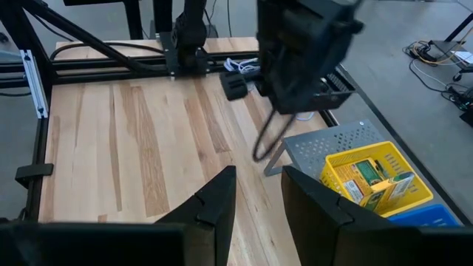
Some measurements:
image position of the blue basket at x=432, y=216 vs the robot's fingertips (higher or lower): lower
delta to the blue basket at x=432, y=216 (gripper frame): right by 30.0 cm; down by 20.0 cm; forward by 21.1 cm
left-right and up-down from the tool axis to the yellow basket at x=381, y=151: right by 25.8 cm; down by 13.0 cm
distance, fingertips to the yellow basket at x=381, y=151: 42.3 cm
